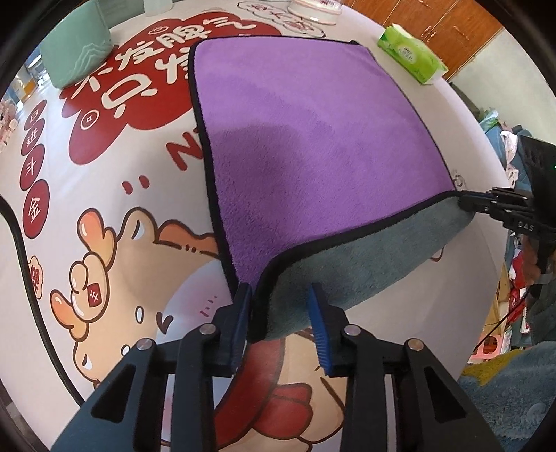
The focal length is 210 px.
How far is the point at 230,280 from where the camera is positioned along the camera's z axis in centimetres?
13.2

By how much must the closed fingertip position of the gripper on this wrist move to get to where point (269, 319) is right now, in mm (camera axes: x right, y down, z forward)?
(-4, 13, -13)

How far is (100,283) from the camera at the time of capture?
0.113m

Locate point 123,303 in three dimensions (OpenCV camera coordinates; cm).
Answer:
(-10.6, 4.7, 11.5)

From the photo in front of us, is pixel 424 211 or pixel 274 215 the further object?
pixel 424 211

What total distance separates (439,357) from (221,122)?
1.057 feet

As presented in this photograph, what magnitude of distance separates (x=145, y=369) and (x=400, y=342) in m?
0.191

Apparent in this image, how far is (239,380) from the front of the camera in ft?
0.398

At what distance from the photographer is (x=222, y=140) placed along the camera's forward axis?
149mm

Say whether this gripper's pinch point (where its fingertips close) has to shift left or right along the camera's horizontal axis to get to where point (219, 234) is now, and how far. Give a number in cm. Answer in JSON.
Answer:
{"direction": "left", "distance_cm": 3.7}

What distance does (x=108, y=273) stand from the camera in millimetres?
117

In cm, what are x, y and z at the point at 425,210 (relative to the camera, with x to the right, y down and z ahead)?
(14.5, -2.5, 17.1)

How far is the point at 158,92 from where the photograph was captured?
15.3 cm

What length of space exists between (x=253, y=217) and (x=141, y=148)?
112 millimetres

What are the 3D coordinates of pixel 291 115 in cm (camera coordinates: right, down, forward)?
(1.3, -10.6, 16.8)

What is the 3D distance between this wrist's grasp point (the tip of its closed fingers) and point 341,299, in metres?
0.046

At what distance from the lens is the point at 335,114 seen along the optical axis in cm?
18.0

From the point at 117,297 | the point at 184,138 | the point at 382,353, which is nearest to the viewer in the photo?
the point at 382,353

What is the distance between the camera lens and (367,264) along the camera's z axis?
0.146 metres

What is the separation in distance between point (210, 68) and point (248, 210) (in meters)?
0.165

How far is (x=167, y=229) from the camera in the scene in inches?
5.23

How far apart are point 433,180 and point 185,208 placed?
0.258m

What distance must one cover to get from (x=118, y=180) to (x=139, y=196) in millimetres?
27

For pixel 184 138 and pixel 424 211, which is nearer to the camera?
pixel 184 138

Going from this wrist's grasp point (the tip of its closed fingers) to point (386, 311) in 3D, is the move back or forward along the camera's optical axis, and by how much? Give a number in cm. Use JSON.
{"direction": "forward", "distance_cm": 2.3}

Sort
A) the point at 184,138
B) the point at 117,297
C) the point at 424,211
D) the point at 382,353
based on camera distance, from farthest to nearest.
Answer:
the point at 424,211 > the point at 184,138 > the point at 117,297 > the point at 382,353

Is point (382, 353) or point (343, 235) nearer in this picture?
point (382, 353)
